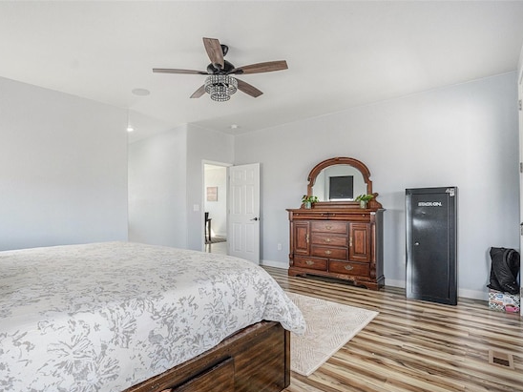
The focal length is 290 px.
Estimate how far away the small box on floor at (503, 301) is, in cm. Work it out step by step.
Edge pixels: (487, 298), (520, 304)
True size: about 34.2 cm
Apparent size = sqrt((520 - 487)^2 + (304 - 298)^2) = 34 px
Distance = focal length * true size / apparent size = 290 * 34.2 / 34 = 291.7 cm
